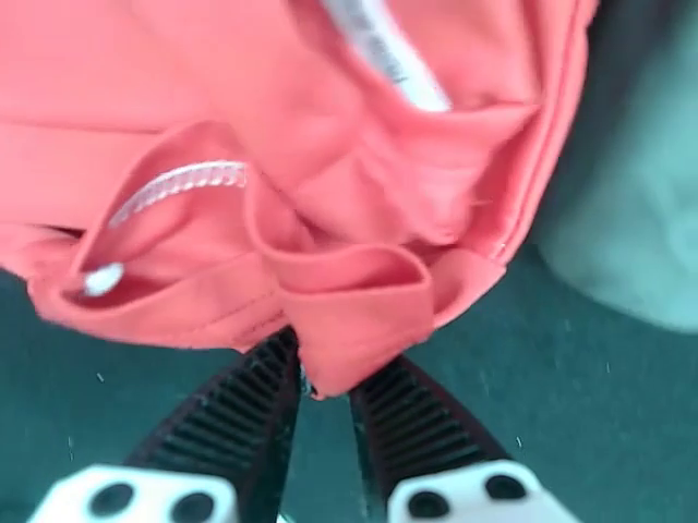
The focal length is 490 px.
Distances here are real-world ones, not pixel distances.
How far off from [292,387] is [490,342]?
8.1cm

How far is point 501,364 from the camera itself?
17.1cm

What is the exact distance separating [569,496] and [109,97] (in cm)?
23.1

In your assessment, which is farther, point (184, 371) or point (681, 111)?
point (184, 371)

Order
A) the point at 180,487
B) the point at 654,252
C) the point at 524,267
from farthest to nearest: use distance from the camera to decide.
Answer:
the point at 524,267 > the point at 654,252 > the point at 180,487

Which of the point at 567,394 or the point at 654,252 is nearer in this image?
the point at 654,252

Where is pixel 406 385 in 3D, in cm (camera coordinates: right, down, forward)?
(0.9, 2.6, 10.5)

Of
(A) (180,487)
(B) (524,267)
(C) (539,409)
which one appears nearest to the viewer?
(A) (180,487)

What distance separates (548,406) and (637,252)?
0.10 meters

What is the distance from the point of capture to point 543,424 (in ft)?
0.62

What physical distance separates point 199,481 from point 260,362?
3.6 centimetres

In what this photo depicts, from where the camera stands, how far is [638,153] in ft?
0.30

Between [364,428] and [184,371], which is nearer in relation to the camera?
[364,428]

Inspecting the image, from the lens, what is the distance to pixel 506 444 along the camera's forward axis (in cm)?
20.0

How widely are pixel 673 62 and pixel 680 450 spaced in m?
0.16

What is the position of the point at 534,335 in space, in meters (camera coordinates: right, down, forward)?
(0.056, 0.024, 0.160)

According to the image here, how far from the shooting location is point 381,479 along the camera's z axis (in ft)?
0.27

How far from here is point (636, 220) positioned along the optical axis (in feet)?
0.31

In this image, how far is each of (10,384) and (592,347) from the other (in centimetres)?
24.5

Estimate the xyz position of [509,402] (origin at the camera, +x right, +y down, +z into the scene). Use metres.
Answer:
(0.055, 0.052, 0.184)

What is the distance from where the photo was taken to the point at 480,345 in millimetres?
167

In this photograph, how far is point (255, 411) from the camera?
0.10 meters

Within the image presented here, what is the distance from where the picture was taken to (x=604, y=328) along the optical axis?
0.15m
